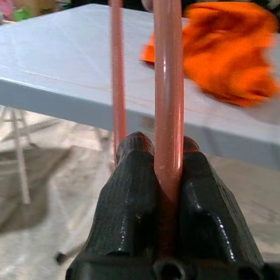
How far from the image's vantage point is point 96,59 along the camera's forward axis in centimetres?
38.1

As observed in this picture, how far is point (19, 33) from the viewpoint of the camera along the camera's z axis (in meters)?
0.45

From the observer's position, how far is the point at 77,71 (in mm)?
335

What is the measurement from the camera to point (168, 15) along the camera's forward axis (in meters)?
0.07

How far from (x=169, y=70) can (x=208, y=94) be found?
27.5 centimetres

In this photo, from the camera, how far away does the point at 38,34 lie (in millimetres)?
461

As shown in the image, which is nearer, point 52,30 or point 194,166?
point 194,166

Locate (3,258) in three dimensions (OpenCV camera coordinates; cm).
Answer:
(-47.4, 41.1, 82.0)

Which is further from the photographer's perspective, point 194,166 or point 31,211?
point 31,211

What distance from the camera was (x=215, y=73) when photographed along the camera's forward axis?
32.1cm

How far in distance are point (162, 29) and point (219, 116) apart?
0.23 m

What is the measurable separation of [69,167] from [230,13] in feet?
3.30

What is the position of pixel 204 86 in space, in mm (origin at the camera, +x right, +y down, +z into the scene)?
(92, -76, 336)

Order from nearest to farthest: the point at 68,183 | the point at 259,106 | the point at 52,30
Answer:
the point at 259,106 < the point at 52,30 < the point at 68,183

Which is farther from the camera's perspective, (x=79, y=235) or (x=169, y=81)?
(x=79, y=235)

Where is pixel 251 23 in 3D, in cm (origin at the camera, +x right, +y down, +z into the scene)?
(15.7, -16.5, 33.3)

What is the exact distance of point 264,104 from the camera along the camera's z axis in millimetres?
325

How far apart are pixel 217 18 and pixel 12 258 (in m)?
0.94

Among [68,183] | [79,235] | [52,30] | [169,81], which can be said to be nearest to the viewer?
[169,81]

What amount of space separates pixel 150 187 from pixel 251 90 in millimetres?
304

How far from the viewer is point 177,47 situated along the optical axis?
0.07 metres

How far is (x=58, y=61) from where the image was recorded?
1.172 ft

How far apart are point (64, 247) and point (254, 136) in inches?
31.49
